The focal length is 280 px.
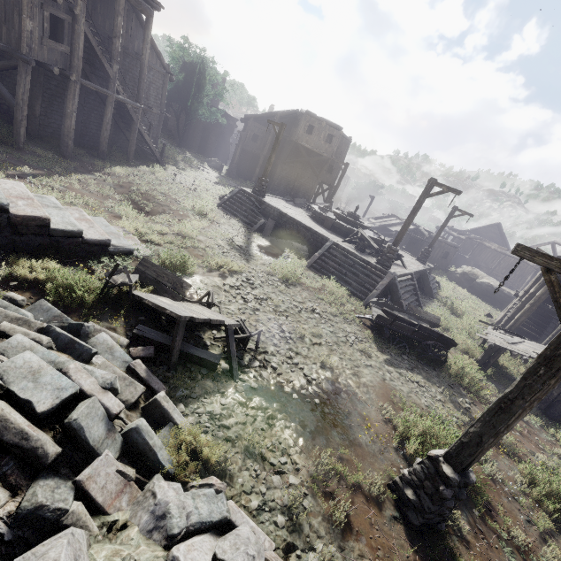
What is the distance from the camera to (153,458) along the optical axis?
12.7 ft

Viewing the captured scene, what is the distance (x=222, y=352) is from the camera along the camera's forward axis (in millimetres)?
6669

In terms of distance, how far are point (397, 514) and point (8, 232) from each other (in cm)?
979

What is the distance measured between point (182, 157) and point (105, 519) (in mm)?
31387

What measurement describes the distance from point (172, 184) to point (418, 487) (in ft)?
64.4

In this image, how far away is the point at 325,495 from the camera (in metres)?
4.65

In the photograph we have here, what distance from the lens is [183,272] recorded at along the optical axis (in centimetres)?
915

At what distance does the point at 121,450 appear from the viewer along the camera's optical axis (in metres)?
3.74

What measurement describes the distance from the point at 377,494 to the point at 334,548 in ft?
4.65

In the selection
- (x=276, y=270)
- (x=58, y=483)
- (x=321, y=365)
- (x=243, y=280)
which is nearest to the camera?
(x=58, y=483)

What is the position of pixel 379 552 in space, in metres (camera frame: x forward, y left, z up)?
(4.21, -1.47, -4.05)

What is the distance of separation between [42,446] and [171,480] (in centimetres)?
174

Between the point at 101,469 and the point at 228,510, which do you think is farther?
the point at 228,510

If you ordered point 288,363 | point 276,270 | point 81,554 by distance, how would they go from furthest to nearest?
1. point 276,270
2. point 288,363
3. point 81,554

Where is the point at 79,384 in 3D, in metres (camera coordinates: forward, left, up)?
(3.73, 2.64, -1.36)

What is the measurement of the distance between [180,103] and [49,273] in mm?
34461

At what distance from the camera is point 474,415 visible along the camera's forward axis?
8.63 m

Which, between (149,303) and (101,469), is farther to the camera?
(149,303)

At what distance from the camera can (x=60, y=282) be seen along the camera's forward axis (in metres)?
6.15

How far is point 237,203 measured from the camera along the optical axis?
1902cm

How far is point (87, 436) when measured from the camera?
333cm

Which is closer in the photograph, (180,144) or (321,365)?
(321,365)

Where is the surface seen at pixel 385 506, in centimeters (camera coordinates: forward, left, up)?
(489, -182, -391)
